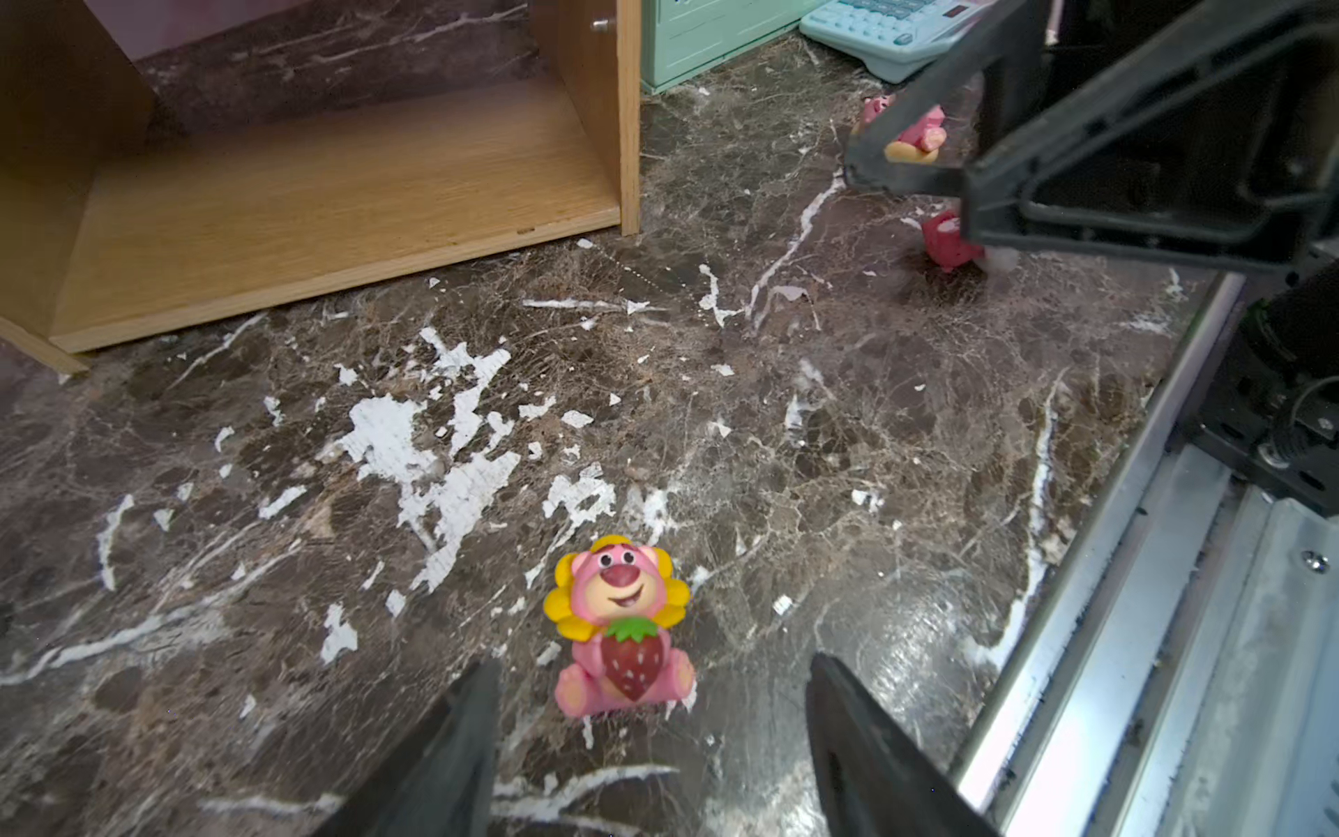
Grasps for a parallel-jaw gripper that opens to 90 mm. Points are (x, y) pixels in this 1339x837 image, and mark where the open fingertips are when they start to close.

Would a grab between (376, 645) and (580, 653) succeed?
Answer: No

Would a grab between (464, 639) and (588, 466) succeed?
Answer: No

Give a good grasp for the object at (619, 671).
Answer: [[517, 630], [716, 624]]

